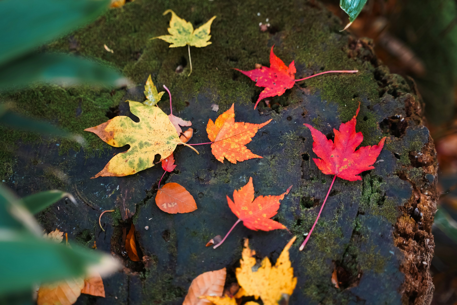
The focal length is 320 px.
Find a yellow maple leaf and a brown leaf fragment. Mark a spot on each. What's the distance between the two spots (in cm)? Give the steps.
Yellow maple leaf: at (138, 140), depth: about 24.9 cm
Brown leaf fragment: at (131, 245), depth: about 24.7 cm
Offset in the image plane: about 8.3 cm
Depth offset = 24.9 - 24.7 = 0.2 cm
Distance = sqrt(offset in the image plane^2 + depth offset^2) = sqrt(8.3^2 + 0.2^2) = 8.3 cm
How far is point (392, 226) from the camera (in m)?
0.236
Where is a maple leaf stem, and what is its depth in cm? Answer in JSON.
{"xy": [318, 216], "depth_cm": 24.0}
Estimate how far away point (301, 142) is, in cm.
26.0
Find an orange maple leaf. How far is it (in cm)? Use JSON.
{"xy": [255, 209], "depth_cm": 23.3}
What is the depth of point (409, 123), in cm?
26.1
